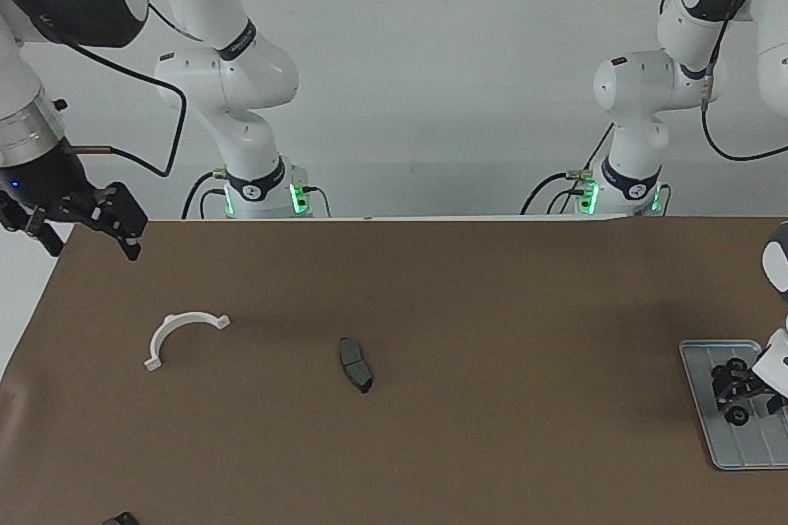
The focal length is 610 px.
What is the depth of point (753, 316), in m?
1.11
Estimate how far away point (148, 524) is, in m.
0.87
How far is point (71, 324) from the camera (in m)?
1.07
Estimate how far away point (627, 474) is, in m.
0.93
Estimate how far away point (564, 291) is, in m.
1.14
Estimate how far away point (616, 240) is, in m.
1.22
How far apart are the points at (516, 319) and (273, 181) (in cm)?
60.7
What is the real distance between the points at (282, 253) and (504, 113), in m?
0.90
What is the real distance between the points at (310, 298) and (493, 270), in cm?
34.6
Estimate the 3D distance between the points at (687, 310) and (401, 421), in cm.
55.7
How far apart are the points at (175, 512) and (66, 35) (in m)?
0.62
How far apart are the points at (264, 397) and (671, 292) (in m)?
0.75
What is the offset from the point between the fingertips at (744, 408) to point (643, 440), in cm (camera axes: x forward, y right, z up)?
-1.4, -16.6, -4.9
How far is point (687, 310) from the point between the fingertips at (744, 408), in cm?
21.4
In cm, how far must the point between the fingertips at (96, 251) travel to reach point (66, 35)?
25.6
